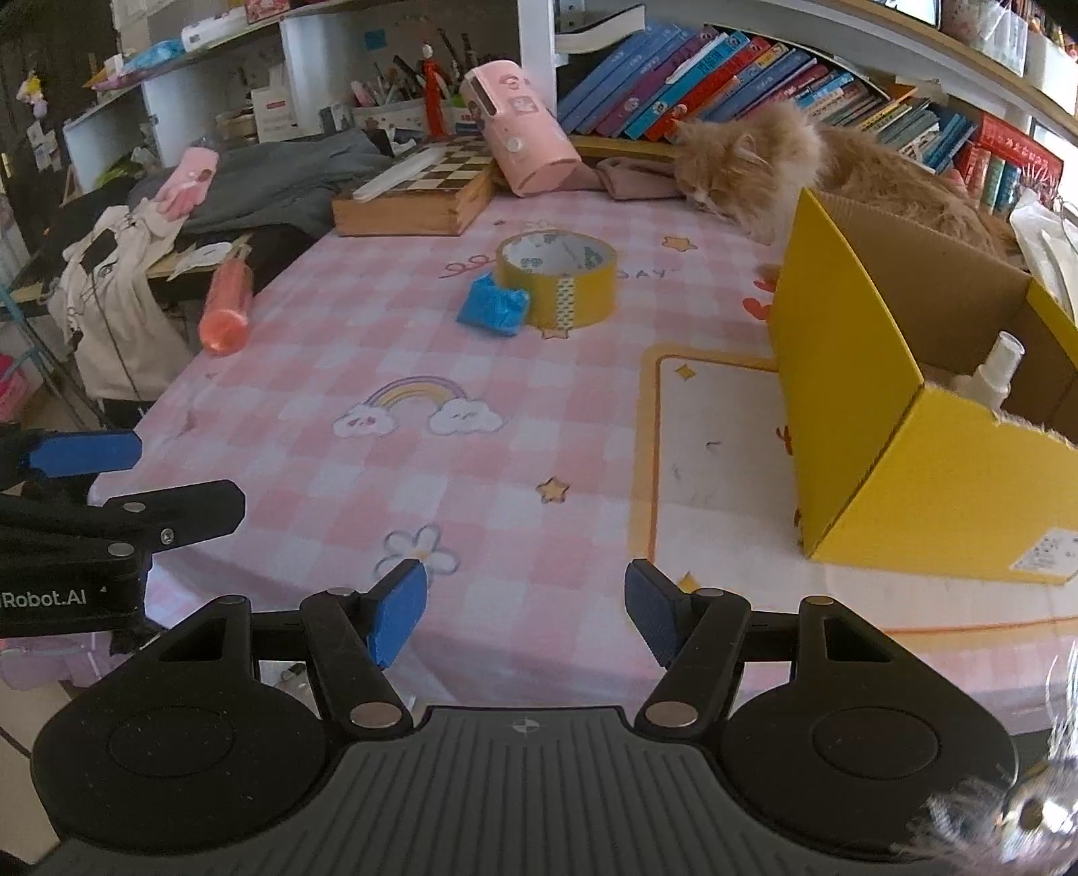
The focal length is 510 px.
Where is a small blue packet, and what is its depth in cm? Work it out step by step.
Position in the image: (494, 305)
Edge pixels: (467, 294), (525, 319)
Size in pixels = sqrt((525 - 467)^2 + (319 - 294)^2) = 63 px
Real size ≈ 4.4 cm
Depth = focal length * real size / size in pixels = 510 * 4.4 / 63 = 35.6 cm
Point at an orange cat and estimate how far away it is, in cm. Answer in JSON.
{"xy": [796, 169], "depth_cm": 40.5}
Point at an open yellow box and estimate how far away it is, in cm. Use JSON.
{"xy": [876, 432], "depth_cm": 16.4}
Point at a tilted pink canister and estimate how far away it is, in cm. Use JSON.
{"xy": [519, 129], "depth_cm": 46.1}
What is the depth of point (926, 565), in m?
0.197
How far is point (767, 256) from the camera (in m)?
0.435
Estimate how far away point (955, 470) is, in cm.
14.9
